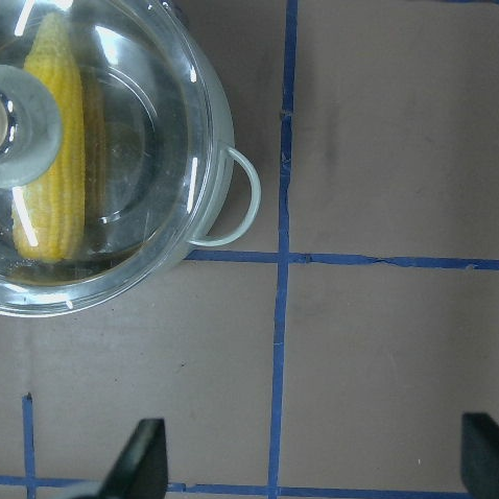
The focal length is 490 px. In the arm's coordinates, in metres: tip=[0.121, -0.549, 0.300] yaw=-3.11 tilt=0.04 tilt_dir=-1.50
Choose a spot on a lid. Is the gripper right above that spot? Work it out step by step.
Lid: pixel (125, 157)
Going straight down, the gripper lands at: (289, 288)
Offset right in the image: about -0.136 m
Offset up in the image: about 0.121 m
Image right, in the arm's axes = (cos(yaw), sin(yaw)) = (cos(-3.11), sin(-3.11)) = (-1.000, -0.032)
Image up, in the arm's axes = (-sin(yaw), cos(yaw)) = (0.032, -1.000)
Move = offset right * image right + offset up * image up = -0.136 * (-1.000, -0.032) + 0.121 * (0.032, -1.000) = (0.140, -0.117) m
Goal = tip + move = (0.121, -0.549) + (0.140, -0.117) = (0.261, -0.666) m
Distance to move = sqrt(0.140^2 + (-0.117)^2) = 0.182 m
Lined up (within 0.02 m)? 0.182 >= 0.02, so no
